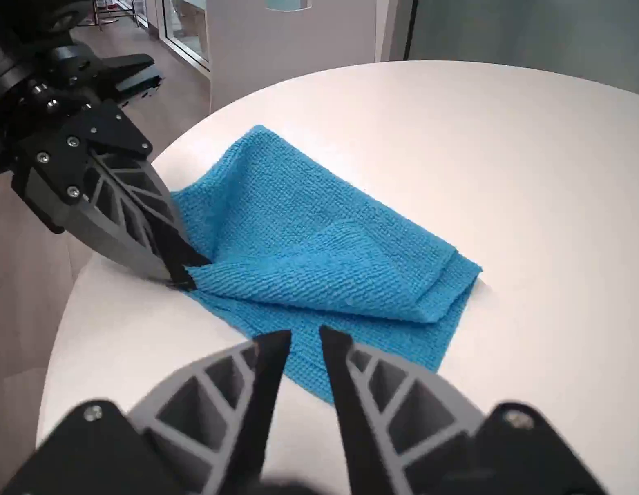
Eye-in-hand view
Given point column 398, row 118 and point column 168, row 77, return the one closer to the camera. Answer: point column 398, row 118
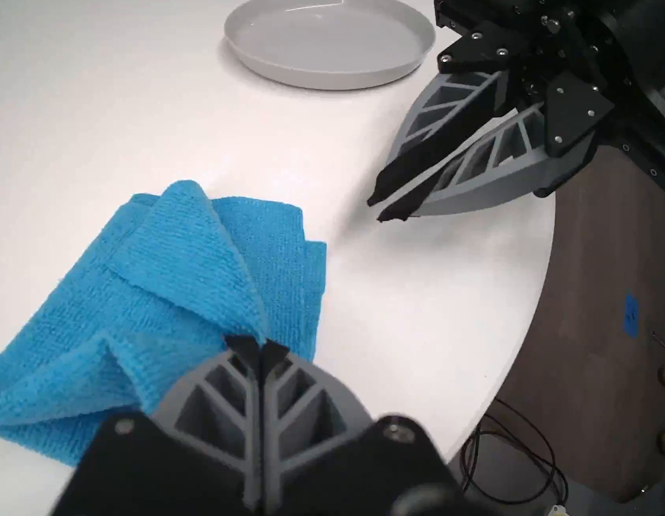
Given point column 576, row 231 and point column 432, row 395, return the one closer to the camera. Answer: point column 432, row 395
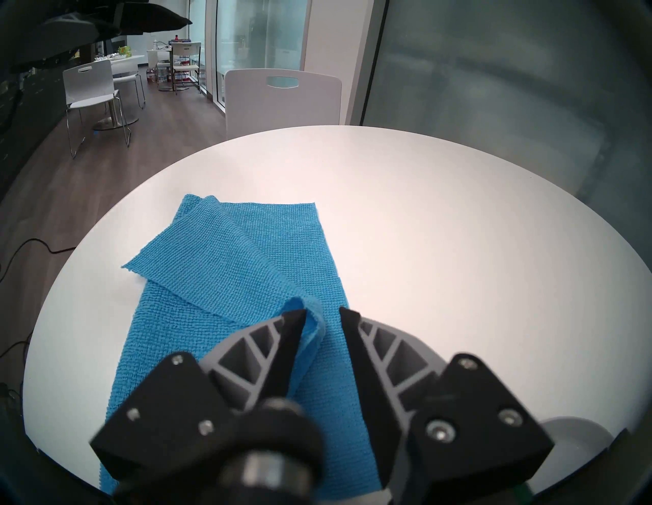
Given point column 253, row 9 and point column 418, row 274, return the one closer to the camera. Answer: point column 418, row 274
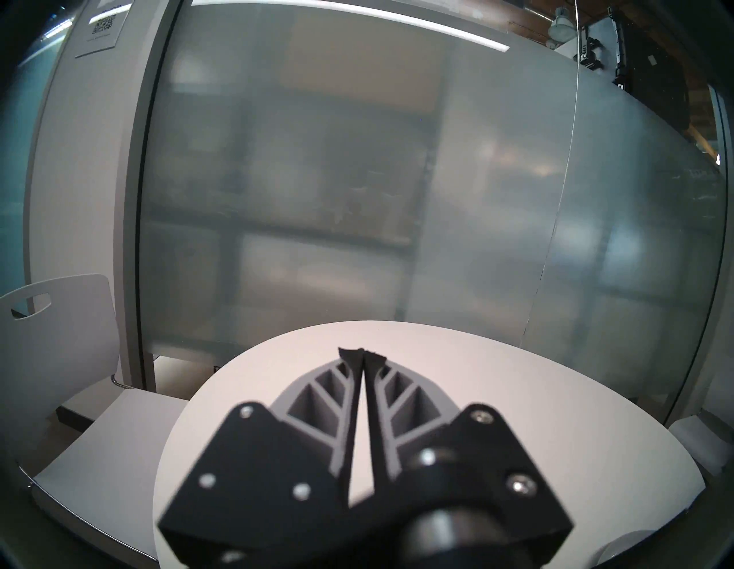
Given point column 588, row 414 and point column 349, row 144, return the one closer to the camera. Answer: point column 588, row 414
